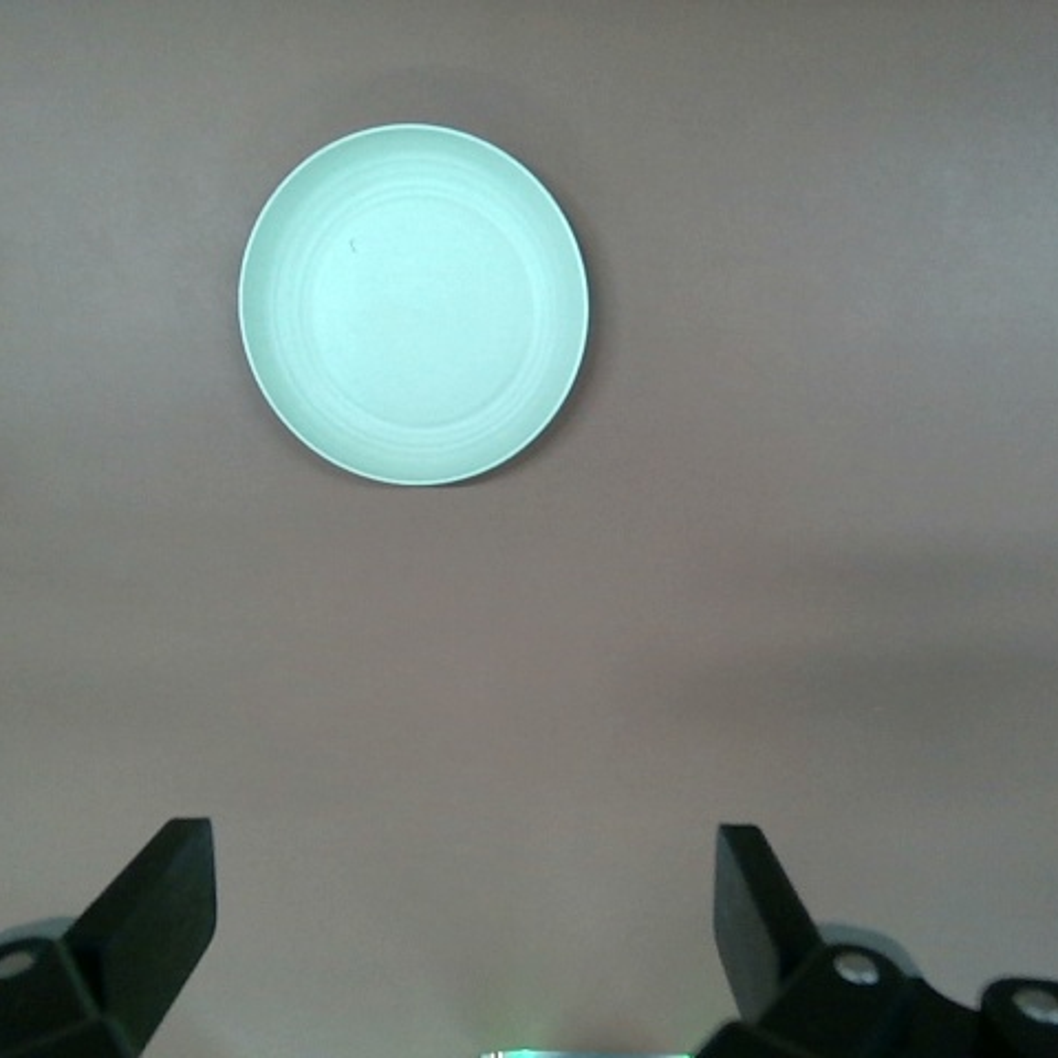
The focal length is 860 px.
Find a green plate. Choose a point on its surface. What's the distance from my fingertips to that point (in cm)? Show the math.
Where the fingertips would meet: at (474, 843), depth ~ 16.4 cm
Green plate: at (415, 285), depth ~ 56.6 cm
Ahead = object depth - fingertip depth = 56.6 - 16.4 = 40.2 cm
Right of the fingertips ~ -6.5 cm
Down from the fingertips ~ -22.4 cm
Straight-line distance = sqrt(ahead**2 + right**2 + down**2) = sqrt(40.2**2 + (-6.5)**2 + (-22.4)**2) = 46.5 cm
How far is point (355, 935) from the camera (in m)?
0.667
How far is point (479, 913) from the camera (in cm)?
65.9
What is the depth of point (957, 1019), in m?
0.102
